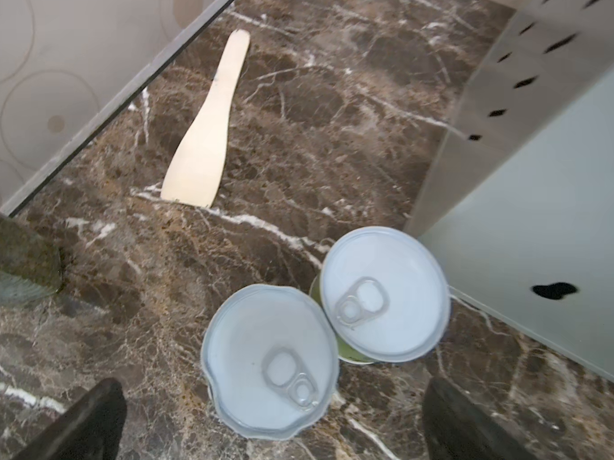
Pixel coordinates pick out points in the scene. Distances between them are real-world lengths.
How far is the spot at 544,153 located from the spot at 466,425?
10.1 cm
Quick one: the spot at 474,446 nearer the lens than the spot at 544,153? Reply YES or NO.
YES
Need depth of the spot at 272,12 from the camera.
35.7 cm
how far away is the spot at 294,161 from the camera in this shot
28.3 cm
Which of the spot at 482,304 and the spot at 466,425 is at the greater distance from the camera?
the spot at 482,304
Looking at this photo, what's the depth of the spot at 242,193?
26.5 cm
